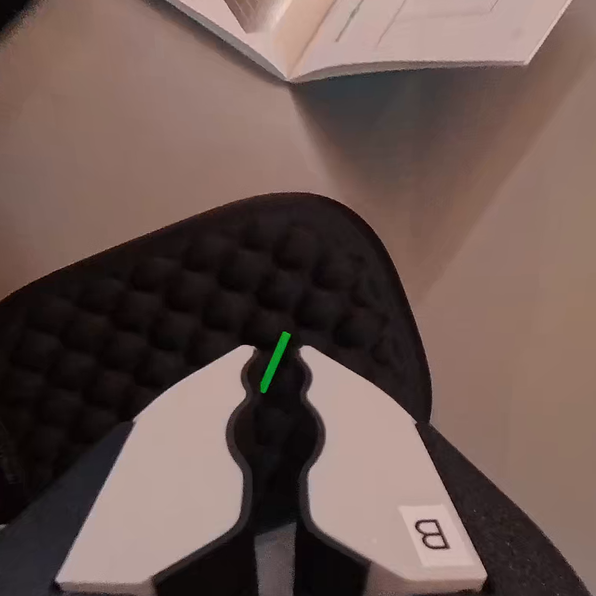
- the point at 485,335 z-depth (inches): 7
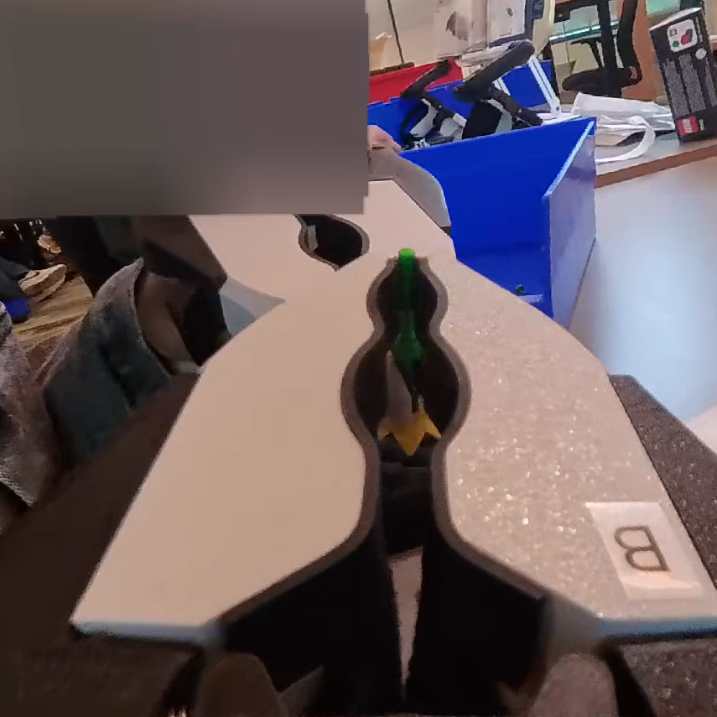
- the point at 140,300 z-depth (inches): 10
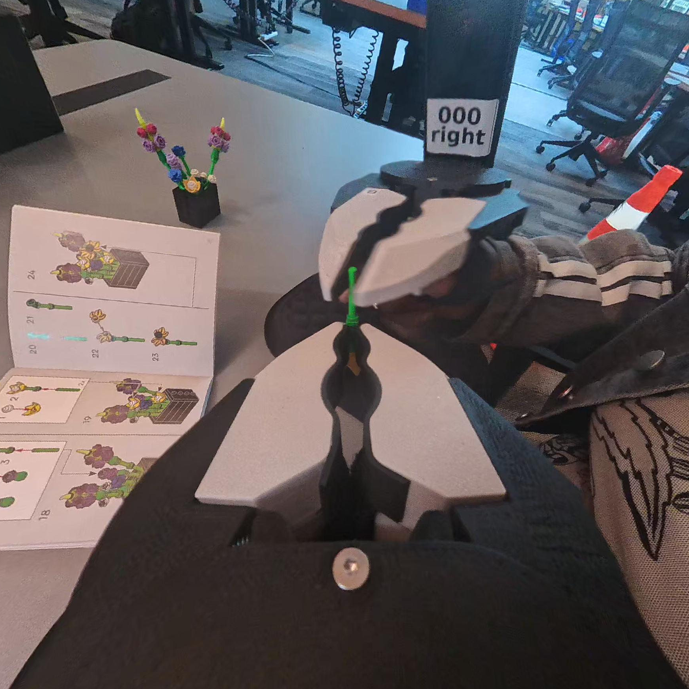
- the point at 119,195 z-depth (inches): 13
